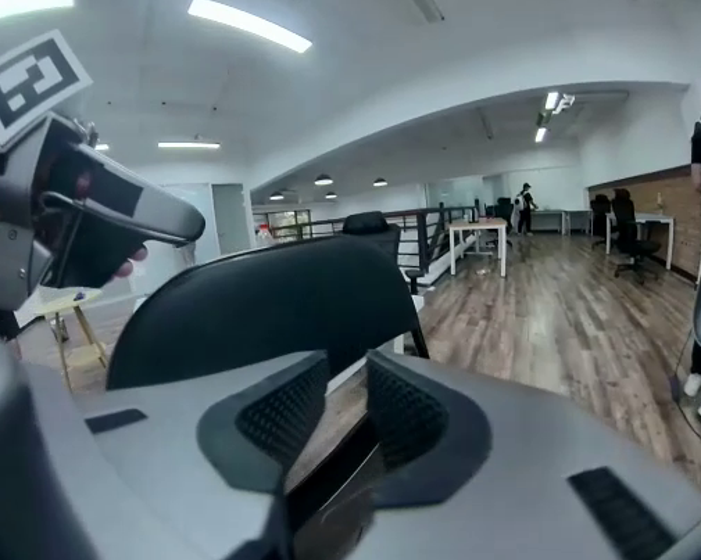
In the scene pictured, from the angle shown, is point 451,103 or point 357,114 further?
point 357,114

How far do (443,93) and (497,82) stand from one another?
0.650 meters

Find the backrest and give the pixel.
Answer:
[263, 295]

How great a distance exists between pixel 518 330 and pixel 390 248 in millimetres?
1247

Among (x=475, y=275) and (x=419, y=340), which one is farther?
(x=475, y=275)

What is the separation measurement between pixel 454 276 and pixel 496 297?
0.903m

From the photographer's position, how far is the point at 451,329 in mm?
1692

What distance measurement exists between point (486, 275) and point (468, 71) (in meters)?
2.692

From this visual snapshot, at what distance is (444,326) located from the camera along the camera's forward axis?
1759 mm

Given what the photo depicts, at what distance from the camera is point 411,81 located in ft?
6.377

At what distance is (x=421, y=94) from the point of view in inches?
77.26

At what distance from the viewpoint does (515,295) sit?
2.026m

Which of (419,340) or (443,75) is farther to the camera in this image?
(443,75)

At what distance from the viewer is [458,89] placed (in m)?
1.671

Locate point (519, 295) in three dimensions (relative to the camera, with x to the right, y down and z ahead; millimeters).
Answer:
(1868, 227, 1999)

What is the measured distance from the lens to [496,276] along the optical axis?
8.778ft

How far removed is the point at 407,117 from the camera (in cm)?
219.6

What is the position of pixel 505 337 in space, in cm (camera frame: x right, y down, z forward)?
(119.1, 47.2, 142.0)
